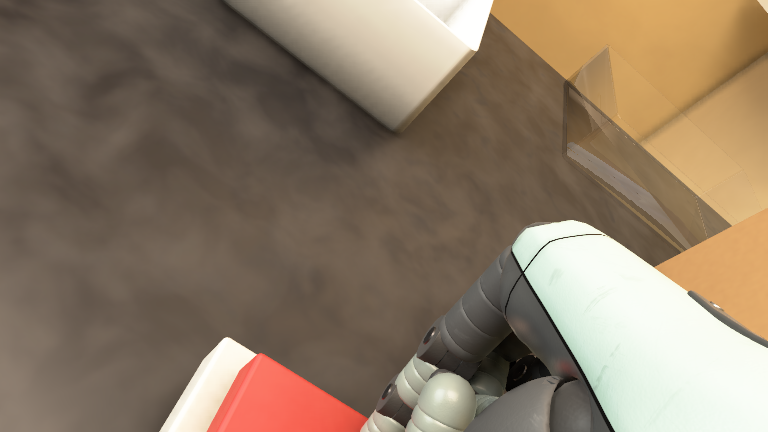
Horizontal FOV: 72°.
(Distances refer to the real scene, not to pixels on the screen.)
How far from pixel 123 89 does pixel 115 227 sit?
0.086 meters

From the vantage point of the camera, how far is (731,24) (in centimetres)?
163.4

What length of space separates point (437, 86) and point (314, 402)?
247 millimetres

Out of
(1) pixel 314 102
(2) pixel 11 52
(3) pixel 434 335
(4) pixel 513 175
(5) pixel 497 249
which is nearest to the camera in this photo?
(3) pixel 434 335

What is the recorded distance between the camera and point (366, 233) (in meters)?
0.326

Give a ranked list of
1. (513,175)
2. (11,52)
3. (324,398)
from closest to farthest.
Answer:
(324,398)
(11,52)
(513,175)

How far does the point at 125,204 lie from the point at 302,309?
0.097 metres

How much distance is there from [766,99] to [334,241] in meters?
1.706

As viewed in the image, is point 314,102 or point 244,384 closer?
point 244,384

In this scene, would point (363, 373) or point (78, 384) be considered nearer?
point (78, 384)

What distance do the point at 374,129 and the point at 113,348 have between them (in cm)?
23.7

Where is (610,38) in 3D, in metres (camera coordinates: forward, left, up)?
(1.749, -0.746, 0.585)

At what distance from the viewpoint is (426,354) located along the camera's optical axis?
0.160 meters

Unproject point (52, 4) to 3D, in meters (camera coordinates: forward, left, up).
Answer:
(0.283, 0.177, 0.113)

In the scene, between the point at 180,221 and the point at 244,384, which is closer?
the point at 244,384

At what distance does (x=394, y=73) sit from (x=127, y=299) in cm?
22.8

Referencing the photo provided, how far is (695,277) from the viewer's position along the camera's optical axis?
418mm

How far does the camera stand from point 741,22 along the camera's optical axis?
1.623 meters

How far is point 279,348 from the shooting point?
9.86 inches

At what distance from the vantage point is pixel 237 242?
0.882ft

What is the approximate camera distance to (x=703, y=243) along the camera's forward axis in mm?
432

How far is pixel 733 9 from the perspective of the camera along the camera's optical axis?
5.272ft

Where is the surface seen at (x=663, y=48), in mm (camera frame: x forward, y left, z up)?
(1727, -909, 545)
